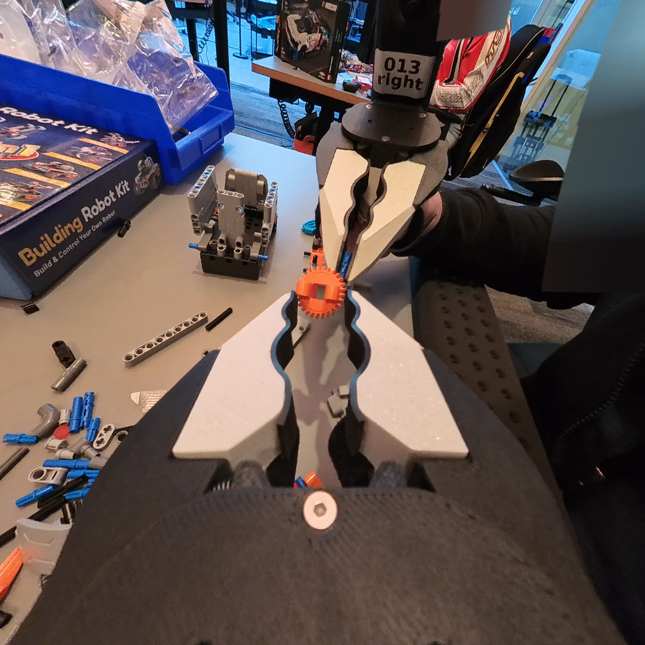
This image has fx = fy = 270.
Along the optical axis, point 473,366 is offset behind point 336,254 by 95 mm.
The z-distance from the camera to point 198,200 is 251 mm.
Point 498,267 and point 4,610 sit about 457 mm from each other.
The camera's distance to point 429,591 comes out to 40 mm.
